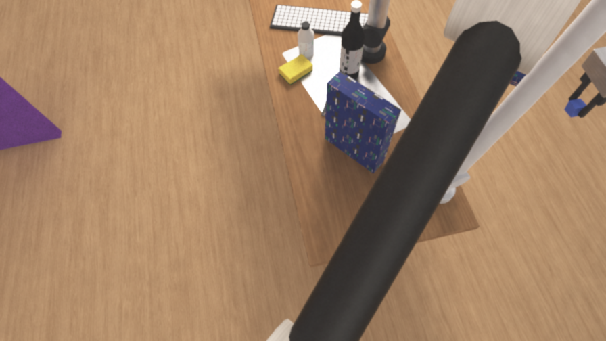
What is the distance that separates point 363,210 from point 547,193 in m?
1.821

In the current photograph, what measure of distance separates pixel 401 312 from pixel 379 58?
1063 mm

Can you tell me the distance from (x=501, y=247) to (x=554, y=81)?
4.049 ft

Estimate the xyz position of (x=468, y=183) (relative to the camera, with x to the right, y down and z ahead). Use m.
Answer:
(0.832, 0.066, 1.852)

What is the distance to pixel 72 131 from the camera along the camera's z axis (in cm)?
208.0

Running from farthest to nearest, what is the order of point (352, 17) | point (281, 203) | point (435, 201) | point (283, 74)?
point (281, 203) > point (283, 74) > point (352, 17) > point (435, 201)

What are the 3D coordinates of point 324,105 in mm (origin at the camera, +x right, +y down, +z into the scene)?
(77, -226, 1289)

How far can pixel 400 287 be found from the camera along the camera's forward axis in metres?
1.639

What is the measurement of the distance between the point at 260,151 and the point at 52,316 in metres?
1.210

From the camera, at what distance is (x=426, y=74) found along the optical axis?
2.175 meters

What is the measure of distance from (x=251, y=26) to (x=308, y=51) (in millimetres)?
1215

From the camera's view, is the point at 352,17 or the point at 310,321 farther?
the point at 352,17

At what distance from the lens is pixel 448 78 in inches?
14.77

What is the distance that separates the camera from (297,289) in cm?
164.9

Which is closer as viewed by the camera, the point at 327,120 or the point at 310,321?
the point at 310,321

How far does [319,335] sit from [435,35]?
2.333 meters

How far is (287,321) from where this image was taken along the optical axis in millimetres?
432

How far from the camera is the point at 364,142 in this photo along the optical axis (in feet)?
3.525

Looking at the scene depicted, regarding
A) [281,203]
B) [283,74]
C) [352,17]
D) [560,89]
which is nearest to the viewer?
[352,17]

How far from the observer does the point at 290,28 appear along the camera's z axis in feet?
4.797

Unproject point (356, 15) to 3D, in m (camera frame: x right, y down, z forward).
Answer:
(0.161, -0.470, 1.115)

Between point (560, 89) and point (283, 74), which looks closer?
point (283, 74)

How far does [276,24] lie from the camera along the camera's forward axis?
1.475m
